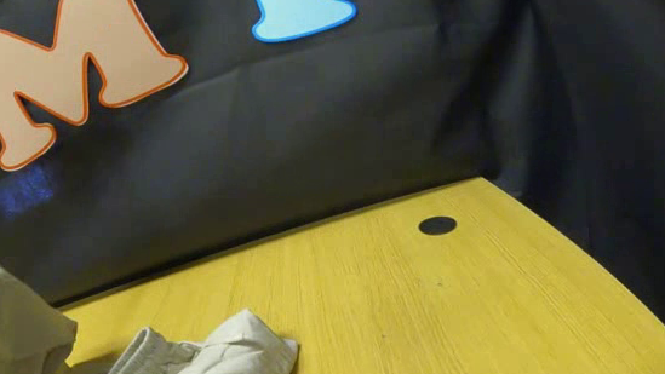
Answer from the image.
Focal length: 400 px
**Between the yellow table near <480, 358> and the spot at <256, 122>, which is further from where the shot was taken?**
the spot at <256, 122>

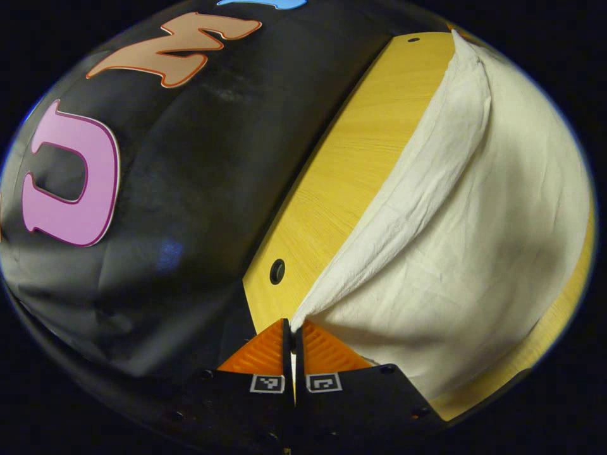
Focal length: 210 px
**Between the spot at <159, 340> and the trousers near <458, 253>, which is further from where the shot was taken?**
the spot at <159, 340>

